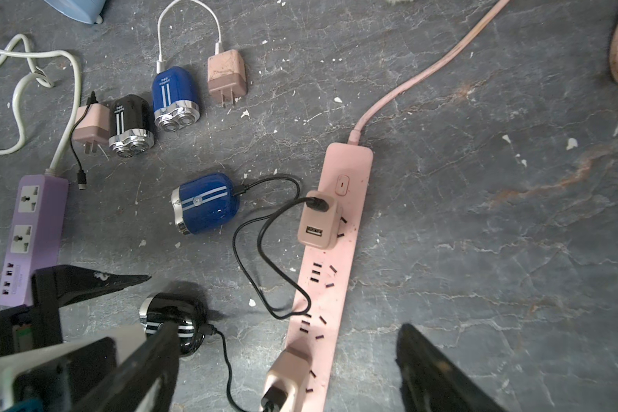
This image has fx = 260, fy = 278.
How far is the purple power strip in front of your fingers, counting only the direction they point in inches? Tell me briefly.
8.1 inches or so.
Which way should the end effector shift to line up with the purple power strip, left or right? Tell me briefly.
Easy: left.
